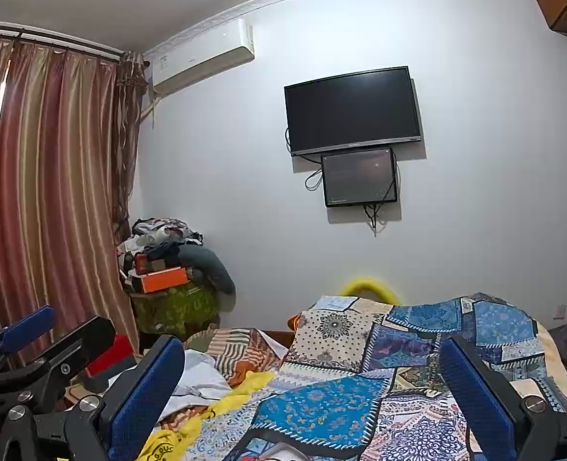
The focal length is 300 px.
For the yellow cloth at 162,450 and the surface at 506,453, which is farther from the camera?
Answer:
The yellow cloth at 162,450.
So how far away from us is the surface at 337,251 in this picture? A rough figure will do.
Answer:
1.7 metres.
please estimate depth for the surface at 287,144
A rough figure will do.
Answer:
1.8 metres.
